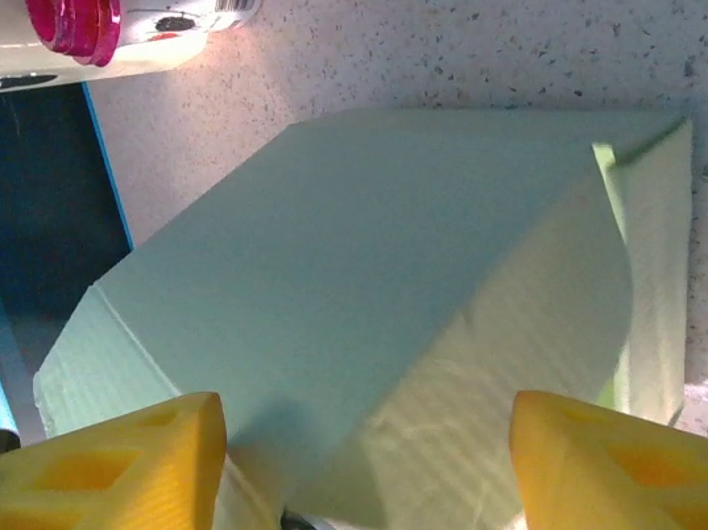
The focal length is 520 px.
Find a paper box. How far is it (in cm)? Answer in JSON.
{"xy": [400, 269], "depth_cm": 12.7}
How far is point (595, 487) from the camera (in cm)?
6.1
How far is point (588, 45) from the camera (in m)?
0.172
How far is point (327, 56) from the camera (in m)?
0.279
